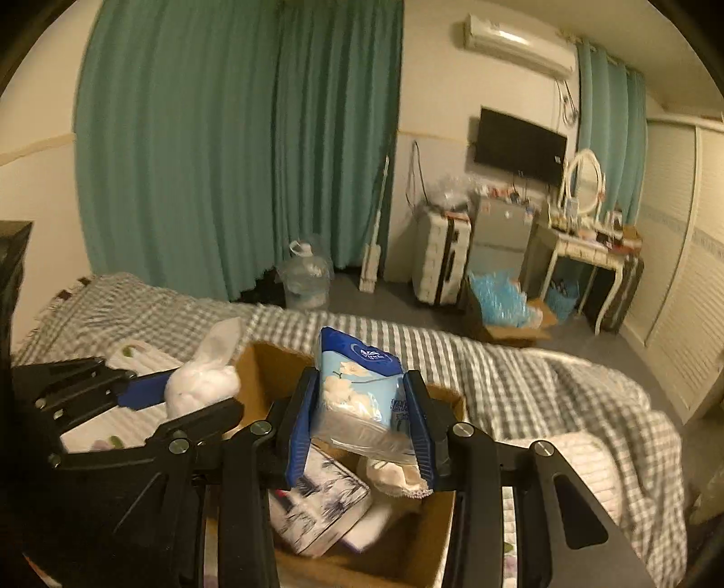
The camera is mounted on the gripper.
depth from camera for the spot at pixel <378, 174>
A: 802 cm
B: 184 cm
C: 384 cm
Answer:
B: 184 cm
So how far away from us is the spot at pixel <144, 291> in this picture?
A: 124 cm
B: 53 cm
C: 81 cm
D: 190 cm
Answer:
B: 53 cm
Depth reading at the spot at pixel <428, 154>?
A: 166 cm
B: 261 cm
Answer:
A: 166 cm
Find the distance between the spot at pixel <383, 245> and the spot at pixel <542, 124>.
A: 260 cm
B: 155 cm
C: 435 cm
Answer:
B: 155 cm
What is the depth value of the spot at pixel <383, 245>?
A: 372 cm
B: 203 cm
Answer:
B: 203 cm
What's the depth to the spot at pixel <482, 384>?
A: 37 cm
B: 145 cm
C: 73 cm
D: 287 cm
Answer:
A: 37 cm
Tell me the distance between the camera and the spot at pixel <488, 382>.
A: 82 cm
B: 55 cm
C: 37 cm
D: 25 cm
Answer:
C: 37 cm
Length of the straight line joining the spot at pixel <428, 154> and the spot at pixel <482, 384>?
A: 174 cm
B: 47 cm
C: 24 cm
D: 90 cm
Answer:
A: 174 cm
